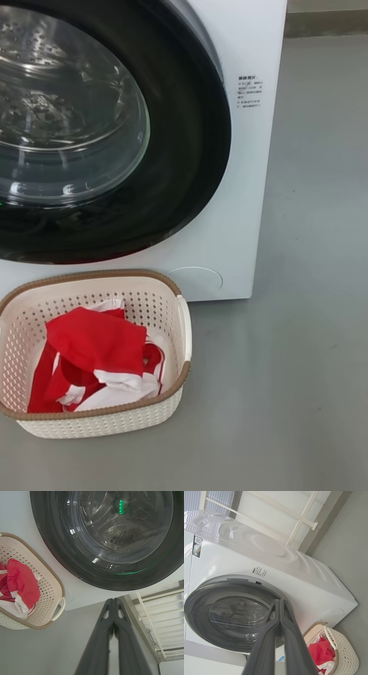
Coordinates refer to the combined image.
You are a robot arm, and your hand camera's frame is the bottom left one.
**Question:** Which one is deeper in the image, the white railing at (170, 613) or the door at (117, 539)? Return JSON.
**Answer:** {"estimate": "white railing"}

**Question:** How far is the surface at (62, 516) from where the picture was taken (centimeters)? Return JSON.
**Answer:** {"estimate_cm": 37.5}

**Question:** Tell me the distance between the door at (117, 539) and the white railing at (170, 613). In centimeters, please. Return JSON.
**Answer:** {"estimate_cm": 170.0}

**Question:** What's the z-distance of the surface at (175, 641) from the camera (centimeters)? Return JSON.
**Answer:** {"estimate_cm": 201.5}

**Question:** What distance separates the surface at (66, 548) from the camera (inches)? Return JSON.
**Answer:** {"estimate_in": 16.5}

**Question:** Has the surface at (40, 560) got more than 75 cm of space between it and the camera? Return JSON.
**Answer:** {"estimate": false}

